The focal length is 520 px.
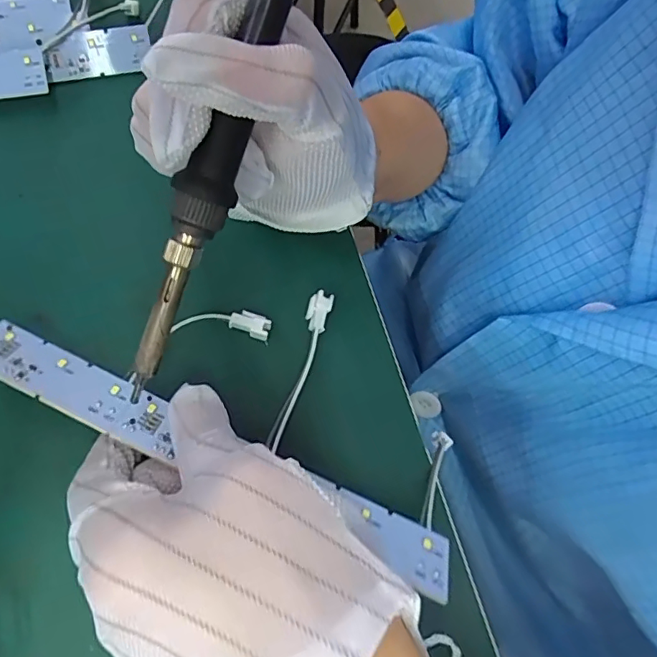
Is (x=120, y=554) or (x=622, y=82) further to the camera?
(x=622, y=82)

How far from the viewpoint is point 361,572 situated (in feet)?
0.462

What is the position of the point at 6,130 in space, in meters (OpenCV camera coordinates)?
(-0.173, -0.106, 0.253)

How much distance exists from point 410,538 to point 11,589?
5.95 inches

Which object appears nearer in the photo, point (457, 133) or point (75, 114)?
point (75, 114)

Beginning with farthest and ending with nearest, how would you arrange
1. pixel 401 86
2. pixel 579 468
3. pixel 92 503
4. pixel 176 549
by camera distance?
pixel 401 86, pixel 579 468, pixel 92 503, pixel 176 549

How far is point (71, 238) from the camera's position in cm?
25.0

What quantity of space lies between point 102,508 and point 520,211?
0.207 meters

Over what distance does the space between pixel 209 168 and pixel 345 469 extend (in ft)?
0.455

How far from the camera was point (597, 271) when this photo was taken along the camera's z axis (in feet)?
0.741

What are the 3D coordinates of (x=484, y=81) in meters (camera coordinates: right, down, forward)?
(0.080, -0.129, 0.271)

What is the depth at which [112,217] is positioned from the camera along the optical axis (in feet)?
0.821

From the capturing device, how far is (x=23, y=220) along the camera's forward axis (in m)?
0.249

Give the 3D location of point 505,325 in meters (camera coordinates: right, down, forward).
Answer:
(0.079, -0.003, 0.253)

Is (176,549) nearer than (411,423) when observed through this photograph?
Yes

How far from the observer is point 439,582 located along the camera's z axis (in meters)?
0.202

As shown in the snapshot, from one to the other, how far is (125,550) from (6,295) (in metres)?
0.160

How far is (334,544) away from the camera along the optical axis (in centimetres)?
14.5

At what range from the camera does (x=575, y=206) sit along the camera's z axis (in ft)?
0.731

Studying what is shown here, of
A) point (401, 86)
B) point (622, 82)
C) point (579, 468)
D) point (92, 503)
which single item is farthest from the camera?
point (401, 86)

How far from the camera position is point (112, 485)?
167mm

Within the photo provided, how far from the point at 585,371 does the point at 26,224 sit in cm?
26.8

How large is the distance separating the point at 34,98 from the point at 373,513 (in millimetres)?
264
